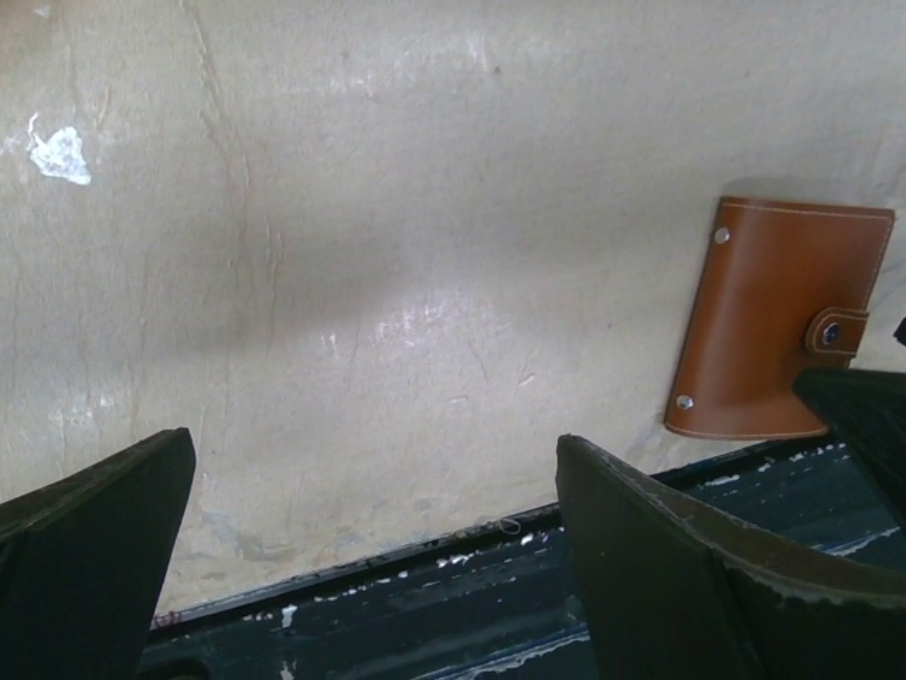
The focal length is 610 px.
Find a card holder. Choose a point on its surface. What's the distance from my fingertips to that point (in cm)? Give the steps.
Where the fingertips would meet: pixel (371, 445), depth ≈ 14.8 cm
Card holder: pixel (793, 262), depth ≈ 24.7 cm
Forward = object depth − fingertip depth = 24.7 − 14.8 = 9.9 cm
Right of the fingertips ≈ 16.8 cm
Down from the fingertips ≈ -5.8 cm
Total distance = √(forward² + right² + down²) = √(9.9² + 16.8² + (-5.8)²) = 20.3 cm
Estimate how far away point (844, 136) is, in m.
0.256
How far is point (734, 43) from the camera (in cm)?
23.2
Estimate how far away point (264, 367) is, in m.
0.227
